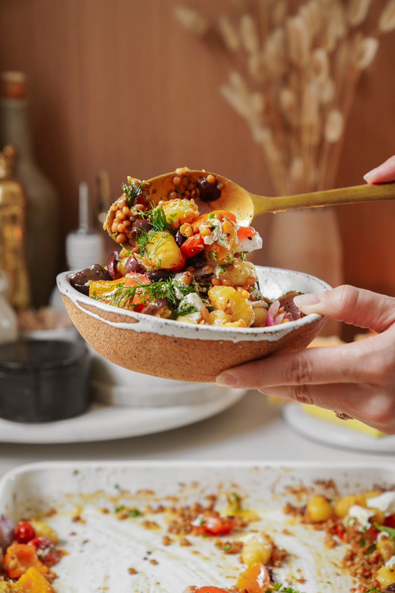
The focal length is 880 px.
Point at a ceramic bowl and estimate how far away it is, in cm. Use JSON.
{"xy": [190, 339], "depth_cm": 46.4}
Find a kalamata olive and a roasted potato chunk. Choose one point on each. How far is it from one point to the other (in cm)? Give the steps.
Kalamata olive: pixel (88, 276), depth ~ 53.8 cm
Roasted potato chunk: pixel (232, 303), depth ~ 49.6 cm
Offset in the image plane ~ 8.8 cm
Depth offset = 53.8 - 49.6 = 4.2 cm
Total distance = sqrt(offset in the image plane**2 + depth offset**2) = sqrt(8.8**2 + 4.2**2) = 9.8 cm
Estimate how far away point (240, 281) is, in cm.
52.3
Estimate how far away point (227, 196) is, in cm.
59.1
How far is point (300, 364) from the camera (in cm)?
48.4
